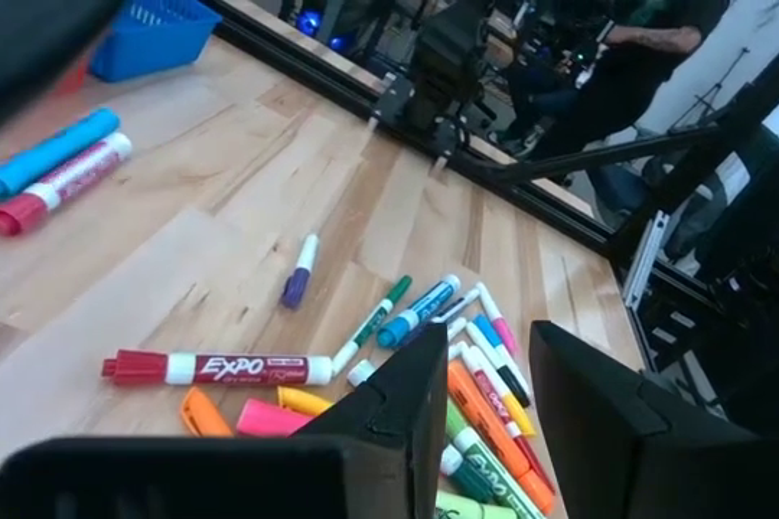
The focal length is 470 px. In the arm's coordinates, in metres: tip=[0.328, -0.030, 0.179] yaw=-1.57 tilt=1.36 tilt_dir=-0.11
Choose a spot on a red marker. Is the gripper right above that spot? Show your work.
Red marker: pixel (137, 366)
Spot straight below the gripper: below the picture
Error right in the picture: about -0.108 m
Error up in the picture: about 0.090 m
Picture right, in the arm's axes = (cos(yaw), sin(yaw)) = (cos(-1.57), sin(-1.57)) = (0.001, -1.000)
Picture up, in the arm's axes = (-sin(yaw), cos(yaw)) = (1.000, 0.001)
Move = error right * picture right + error up * picture up = -0.108 * (0.001, -1.000) + 0.090 * (1.000, 0.001) = (0.090, 0.108) m
New position = tip + move = (0.328, -0.030) + (0.090, 0.108) = (0.418, 0.078) m
Distance to move = sqrt(0.090^2 + 0.108^2) = 0.141 m
Lined up (within 0.02 m)? 0.141 >= 0.02, so no
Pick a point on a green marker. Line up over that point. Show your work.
Green marker: pixel (346, 353)
Spot straight below the gripper: below the picture
Error right in the picture: about -0.002 m
Error up in the picture: about 0.157 m
Picture right, in the arm's axes = (cos(yaw), sin(yaw)) = (cos(-1.57), sin(-1.57)) = (0.001, -1.000)
Picture up, in the arm's axes = (-sin(yaw), cos(yaw)) = (1.000, 0.001)
Move = error right * picture right + error up * picture up = -0.002 * (0.001, -1.000) + 0.157 * (1.000, 0.001) = (0.157, 0.002) m
New position = tip + move = (0.328, -0.030) + (0.157, 0.002) = (0.485, -0.028) m
Distance to move = sqrt(0.157^2 + 0.002^2) = 0.157 m
Lined up already (within 0.02 m)? 0.157 >= 0.02, so no
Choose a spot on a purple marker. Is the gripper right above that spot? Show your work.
Purple marker: pixel (295, 287)
Spot straight below the gripper: below the picture
Error right in the picture: about -0.053 m
Error up in the picture: about 0.196 m
Picture right, in the arm's axes = (cos(yaw), sin(yaw)) = (cos(-1.57), sin(-1.57)) = (0.001, -1.000)
Picture up, in the arm's axes = (-sin(yaw), cos(yaw)) = (1.000, 0.001)
Move = error right * picture right + error up * picture up = -0.053 * (0.001, -1.000) + 0.196 * (1.000, 0.001) = (0.196, 0.053) m
New position = tip + move = (0.328, -0.030) + (0.196, 0.053) = (0.524, 0.023) m
Distance to move = sqrt(0.196^2 + 0.053^2) = 0.203 m
Lined up (within 0.02 m)? 0.203 >= 0.02, so no
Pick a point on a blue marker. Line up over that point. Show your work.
Blue marker: pixel (423, 309)
Spot straight below the gripper: below the picture
Error right in the picture: about 0.049 m
Error up in the picture: about 0.226 m
Picture right, in the arm's axes = (cos(yaw), sin(yaw)) = (cos(-1.57), sin(-1.57)) = (0.001, -1.000)
Picture up, in the arm's axes = (-sin(yaw), cos(yaw)) = (1.000, 0.001)
Move = error right * picture right + error up * picture up = 0.049 * (0.001, -1.000) + 0.226 * (1.000, 0.001) = (0.226, -0.049) m
New position = tip + move = (0.328, -0.030) + (0.226, -0.049) = (0.554, -0.079) m
Distance to move = sqrt(0.226^2 + (-0.049)^2) = 0.231 m
Lined up already (within 0.02 m)? 0.231 >= 0.02, so no
